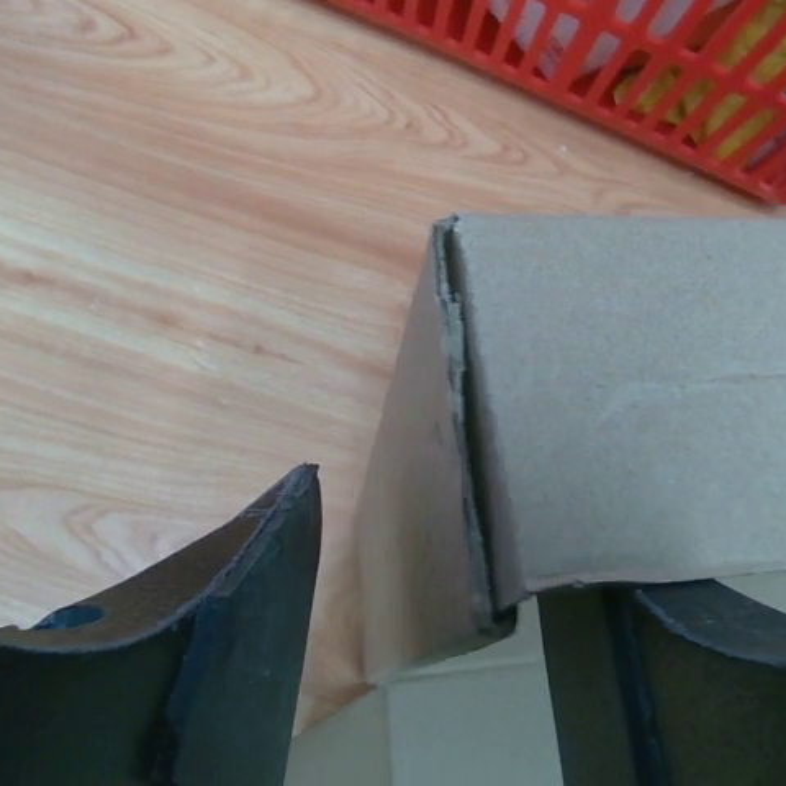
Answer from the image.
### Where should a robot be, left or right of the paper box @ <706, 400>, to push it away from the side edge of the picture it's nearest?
right

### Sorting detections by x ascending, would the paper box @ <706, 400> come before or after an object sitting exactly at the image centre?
after

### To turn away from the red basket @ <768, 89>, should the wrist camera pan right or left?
left

